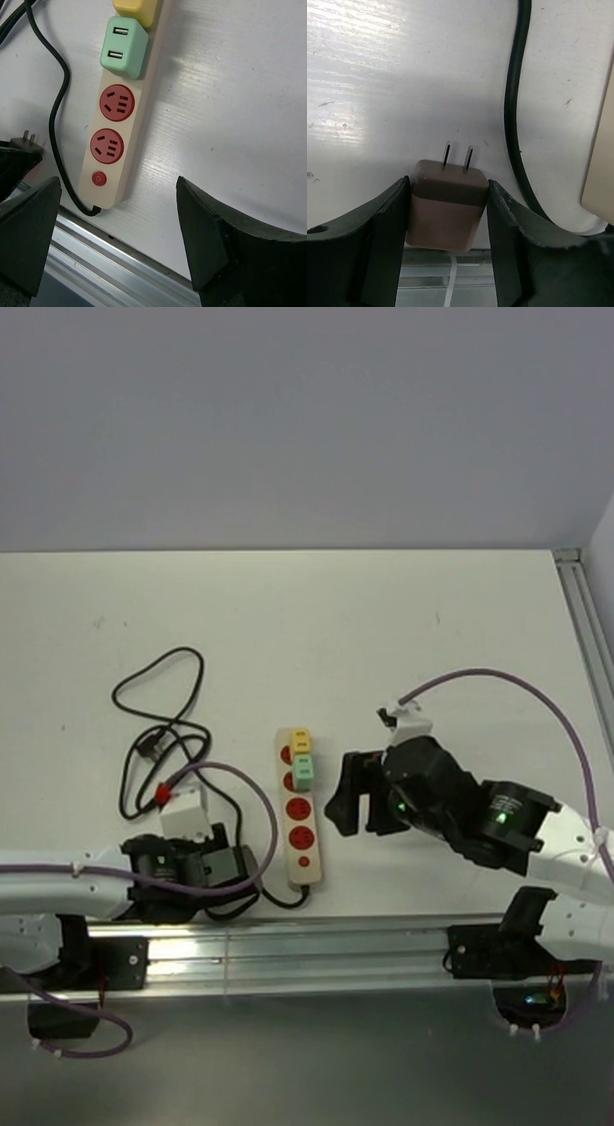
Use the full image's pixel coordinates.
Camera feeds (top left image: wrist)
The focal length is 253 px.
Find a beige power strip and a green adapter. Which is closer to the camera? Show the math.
Beige power strip: at (121, 128), depth: about 25.2 cm
Green adapter: at (123, 47), depth: about 19.4 cm
Comparison: 19.4 < 25.2
Closer: green adapter
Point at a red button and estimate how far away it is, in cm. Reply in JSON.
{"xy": [99, 178], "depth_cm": 26.4}
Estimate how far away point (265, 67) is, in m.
0.220
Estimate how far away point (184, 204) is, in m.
0.124
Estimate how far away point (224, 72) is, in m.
0.234
